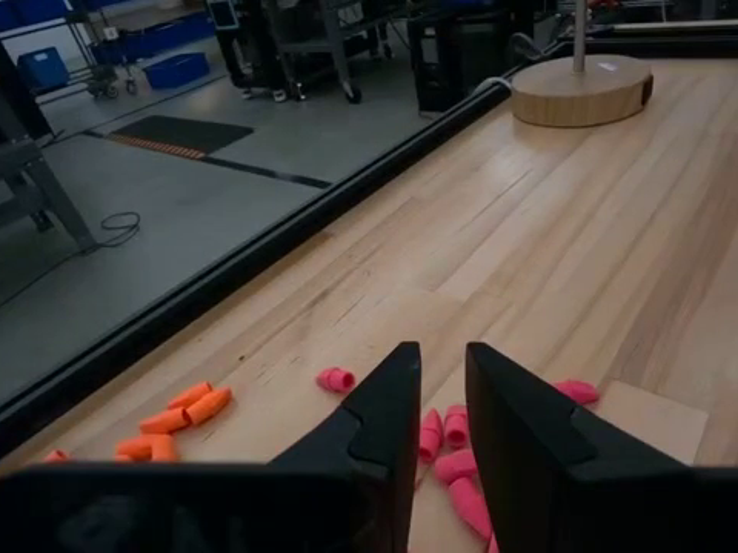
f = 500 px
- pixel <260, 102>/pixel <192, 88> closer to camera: pixel <260, 102>
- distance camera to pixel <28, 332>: 1.9 m
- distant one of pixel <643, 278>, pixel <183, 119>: pixel <183, 119>
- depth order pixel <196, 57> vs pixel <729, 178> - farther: pixel <196, 57>
